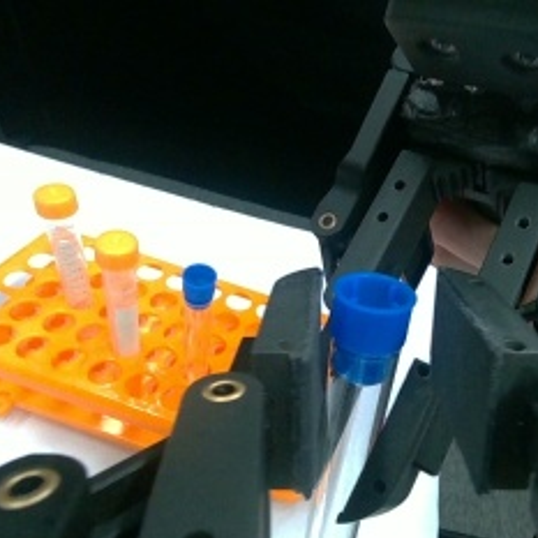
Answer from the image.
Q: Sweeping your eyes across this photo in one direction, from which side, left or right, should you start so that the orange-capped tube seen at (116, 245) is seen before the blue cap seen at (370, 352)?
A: left
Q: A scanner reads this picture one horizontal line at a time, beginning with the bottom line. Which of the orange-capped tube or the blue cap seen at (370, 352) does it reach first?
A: the blue cap
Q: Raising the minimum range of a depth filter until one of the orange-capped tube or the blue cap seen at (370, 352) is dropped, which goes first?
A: the blue cap
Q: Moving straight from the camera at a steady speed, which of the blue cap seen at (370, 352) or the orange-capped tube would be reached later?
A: the orange-capped tube
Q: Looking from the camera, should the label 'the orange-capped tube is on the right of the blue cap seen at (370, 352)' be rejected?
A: yes
